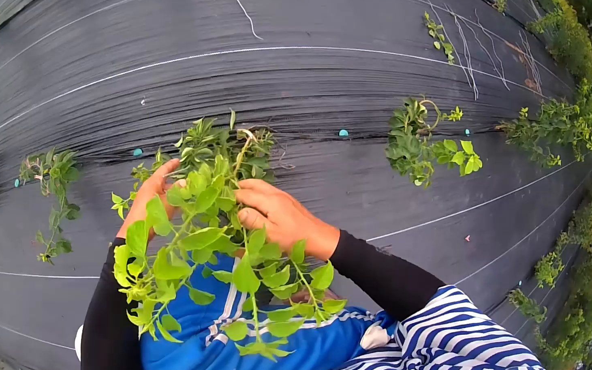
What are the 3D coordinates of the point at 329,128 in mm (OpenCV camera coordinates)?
(99, -163, 712)

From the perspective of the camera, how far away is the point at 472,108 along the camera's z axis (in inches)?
31.39

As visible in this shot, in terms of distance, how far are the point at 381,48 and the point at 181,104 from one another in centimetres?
67.8

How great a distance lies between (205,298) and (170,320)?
0.156ft

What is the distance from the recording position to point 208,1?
585 millimetres

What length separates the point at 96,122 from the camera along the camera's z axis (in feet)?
1.78

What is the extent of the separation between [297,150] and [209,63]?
0.35 m

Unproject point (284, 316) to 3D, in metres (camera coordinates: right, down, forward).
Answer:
(-0.009, 0.122, 0.209)

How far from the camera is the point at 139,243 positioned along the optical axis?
0.13 metres

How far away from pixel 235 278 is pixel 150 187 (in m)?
0.20

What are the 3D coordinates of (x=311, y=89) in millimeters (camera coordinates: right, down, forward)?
(48, -272, 676)

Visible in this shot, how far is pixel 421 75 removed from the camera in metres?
0.75

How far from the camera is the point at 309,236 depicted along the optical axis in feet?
1.02

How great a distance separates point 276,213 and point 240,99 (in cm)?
42.6

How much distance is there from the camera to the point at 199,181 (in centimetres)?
24.8

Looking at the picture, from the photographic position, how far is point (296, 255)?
0.954 ft

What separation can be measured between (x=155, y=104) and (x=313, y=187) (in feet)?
1.64

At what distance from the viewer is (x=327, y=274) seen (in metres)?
0.26
